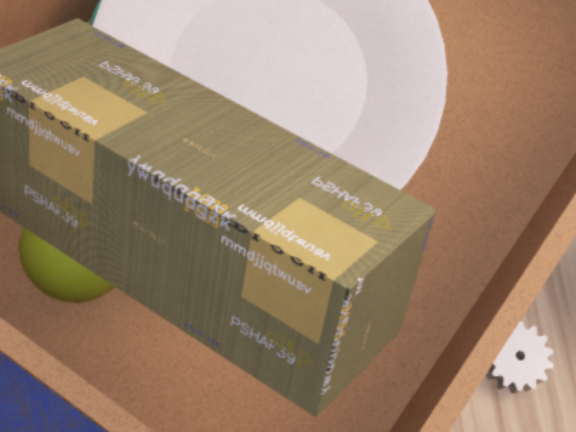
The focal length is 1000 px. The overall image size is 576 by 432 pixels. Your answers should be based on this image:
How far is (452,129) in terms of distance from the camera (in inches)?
23.44

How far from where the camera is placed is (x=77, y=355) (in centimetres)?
54.2

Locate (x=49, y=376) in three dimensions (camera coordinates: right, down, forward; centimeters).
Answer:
(-9.9, 6.7, 42.2)

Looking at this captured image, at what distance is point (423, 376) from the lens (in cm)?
55.1

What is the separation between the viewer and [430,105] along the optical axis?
1.698ft

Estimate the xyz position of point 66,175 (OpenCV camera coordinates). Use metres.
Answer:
(-0.092, -0.017, 0.421)

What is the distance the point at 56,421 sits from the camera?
0.535 meters

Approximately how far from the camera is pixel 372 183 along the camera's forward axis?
404 mm

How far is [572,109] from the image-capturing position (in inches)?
23.82

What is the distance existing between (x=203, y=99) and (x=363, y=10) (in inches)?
5.60

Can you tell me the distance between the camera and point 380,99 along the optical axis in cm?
53.0
